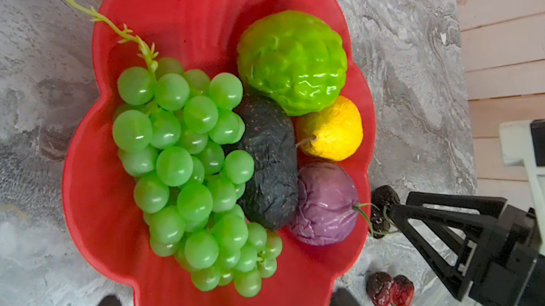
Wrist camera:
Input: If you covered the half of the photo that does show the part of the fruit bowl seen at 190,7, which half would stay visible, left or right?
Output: right
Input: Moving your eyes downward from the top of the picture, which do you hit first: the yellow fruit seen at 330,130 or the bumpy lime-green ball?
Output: the bumpy lime-green ball
